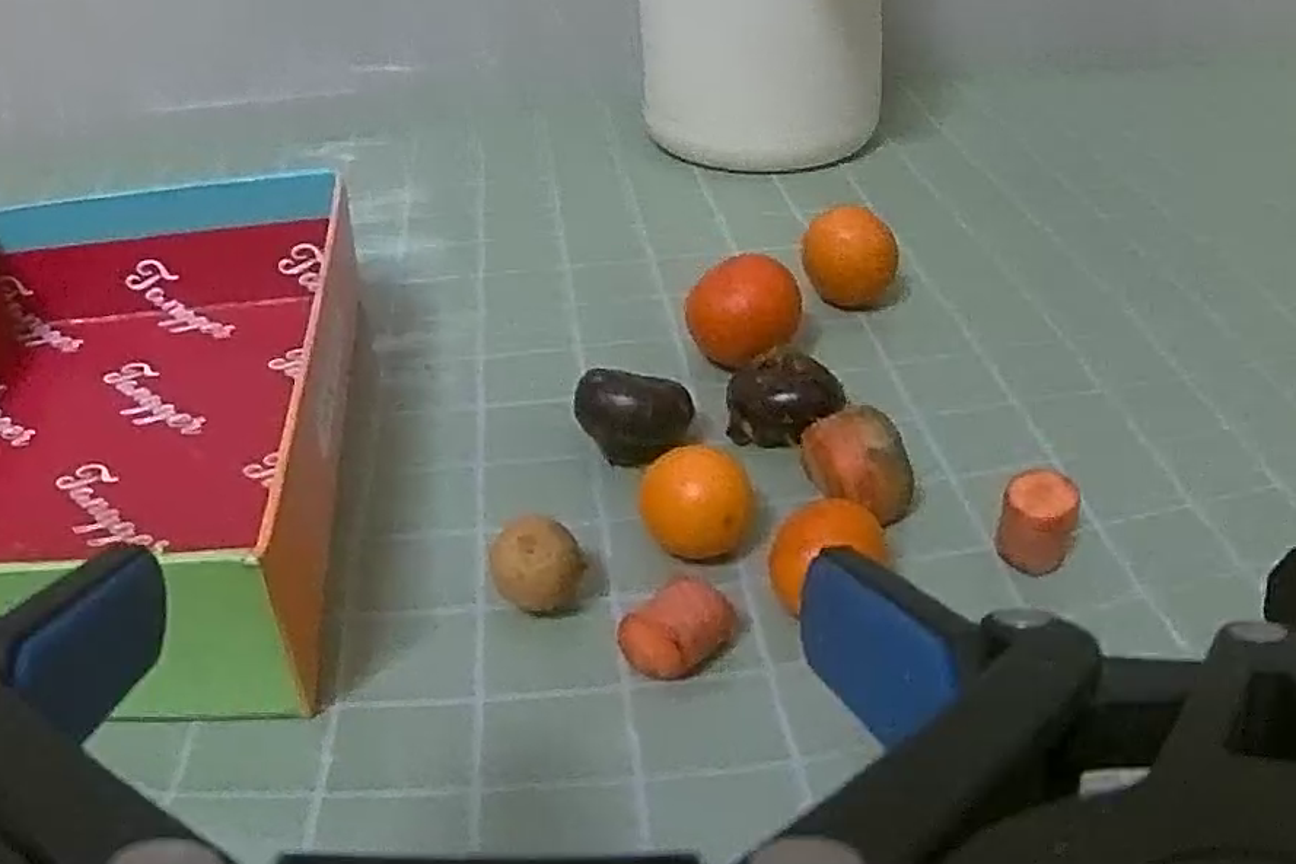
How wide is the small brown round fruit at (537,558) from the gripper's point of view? Roughly 24 mm
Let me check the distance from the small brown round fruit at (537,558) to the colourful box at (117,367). Roughly 216 mm
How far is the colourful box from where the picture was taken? Roughly 411 mm
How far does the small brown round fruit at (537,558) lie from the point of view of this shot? Roughly 272 mm
